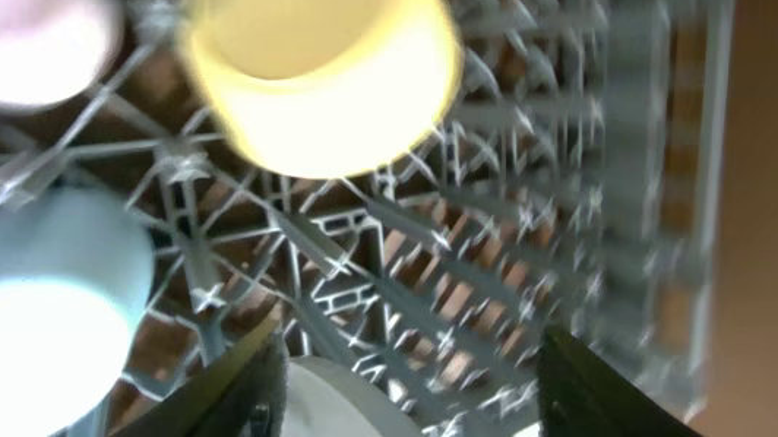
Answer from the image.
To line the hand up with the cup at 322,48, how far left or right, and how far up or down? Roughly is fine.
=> left by 3 cm, up by 4 cm
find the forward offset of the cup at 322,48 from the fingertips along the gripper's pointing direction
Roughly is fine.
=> 10 cm
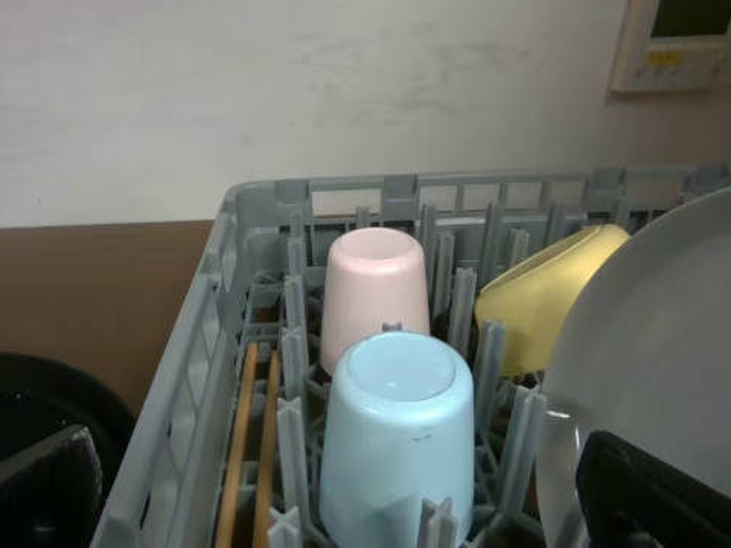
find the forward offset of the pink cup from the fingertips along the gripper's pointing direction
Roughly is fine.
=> 19 cm
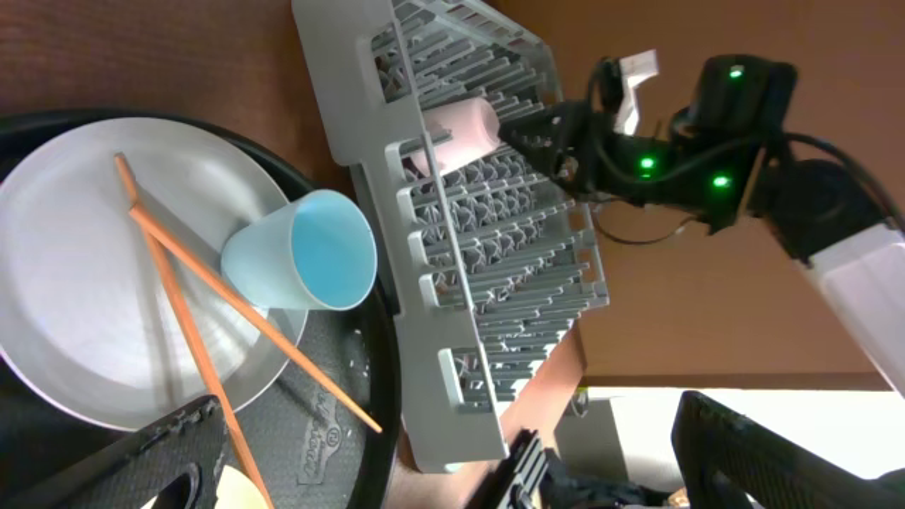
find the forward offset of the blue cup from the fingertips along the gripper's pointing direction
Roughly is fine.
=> 23 cm
